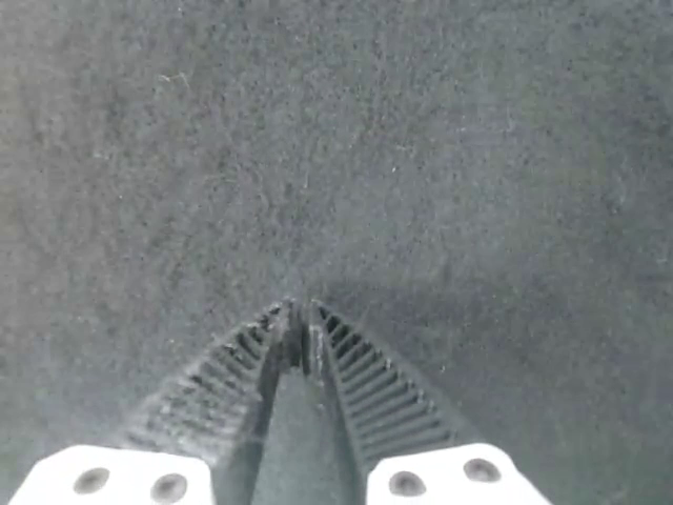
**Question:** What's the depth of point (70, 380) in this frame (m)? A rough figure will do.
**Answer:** 0.15

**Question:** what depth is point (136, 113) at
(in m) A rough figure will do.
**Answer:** 0.15

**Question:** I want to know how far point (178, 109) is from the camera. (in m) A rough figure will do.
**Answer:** 0.15

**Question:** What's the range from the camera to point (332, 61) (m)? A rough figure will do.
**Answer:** 0.15

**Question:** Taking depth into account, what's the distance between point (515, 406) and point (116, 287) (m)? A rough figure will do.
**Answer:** 0.13

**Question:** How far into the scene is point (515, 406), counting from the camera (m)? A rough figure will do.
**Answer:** 0.15

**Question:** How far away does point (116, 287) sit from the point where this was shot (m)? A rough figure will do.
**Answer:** 0.15

